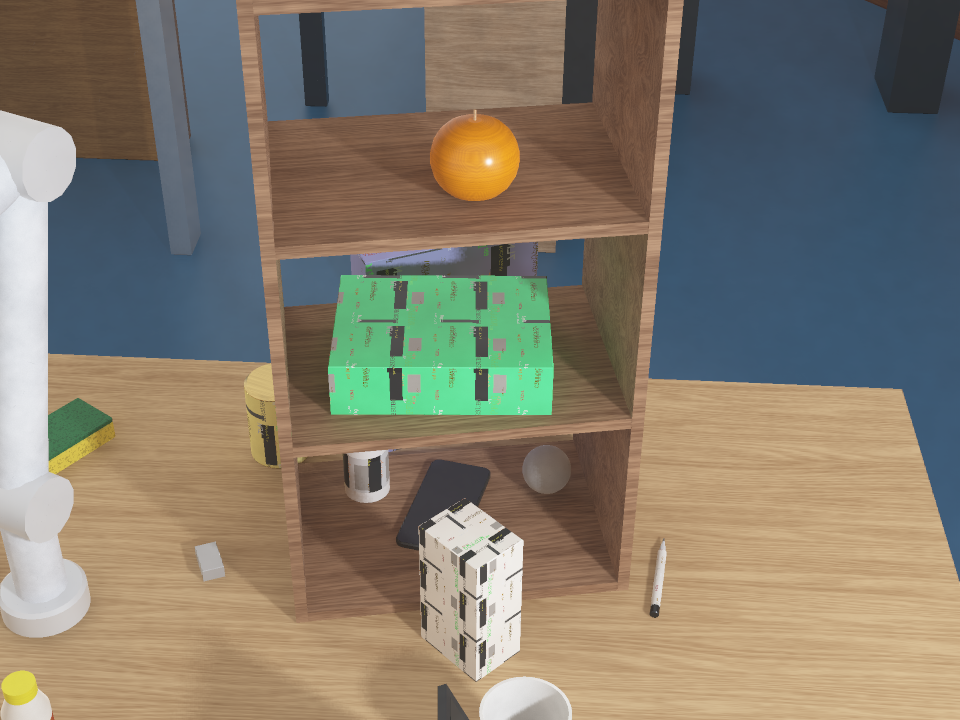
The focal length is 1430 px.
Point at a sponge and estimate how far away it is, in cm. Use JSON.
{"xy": [76, 433], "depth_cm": 173.0}
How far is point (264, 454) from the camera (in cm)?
171.3
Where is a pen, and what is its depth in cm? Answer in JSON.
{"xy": [658, 581], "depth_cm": 156.1}
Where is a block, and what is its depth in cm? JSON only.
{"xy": [209, 561], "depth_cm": 157.4}
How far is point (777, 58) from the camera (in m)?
4.467
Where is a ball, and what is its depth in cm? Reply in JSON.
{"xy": [546, 469], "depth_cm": 163.7}
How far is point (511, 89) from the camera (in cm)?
326.3
